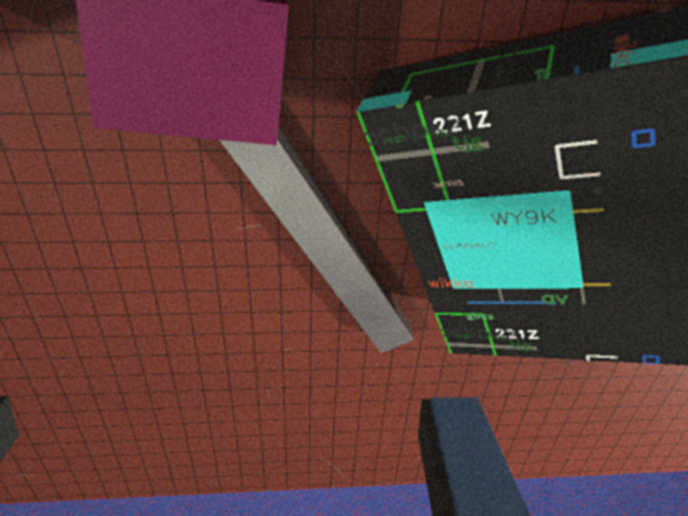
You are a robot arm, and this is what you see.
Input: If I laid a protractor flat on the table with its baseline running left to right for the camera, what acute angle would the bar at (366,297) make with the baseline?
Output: ~62°
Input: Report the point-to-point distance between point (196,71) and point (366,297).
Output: ~16 centimetres
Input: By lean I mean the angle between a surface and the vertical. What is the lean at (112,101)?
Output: ~90°
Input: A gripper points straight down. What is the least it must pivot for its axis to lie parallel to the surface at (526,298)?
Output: ~65°
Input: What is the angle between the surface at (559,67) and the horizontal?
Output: ~90°
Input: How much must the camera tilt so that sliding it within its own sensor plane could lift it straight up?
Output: ~51°
